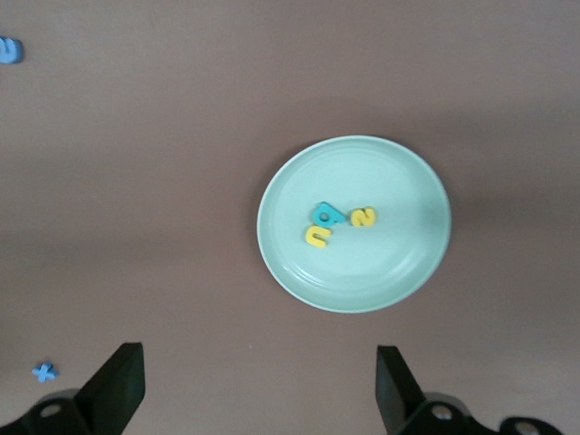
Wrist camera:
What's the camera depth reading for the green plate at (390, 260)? The camera is 0.45 m from the green plate at (390, 260).
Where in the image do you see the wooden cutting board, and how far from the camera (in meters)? I can't spot any wooden cutting board.
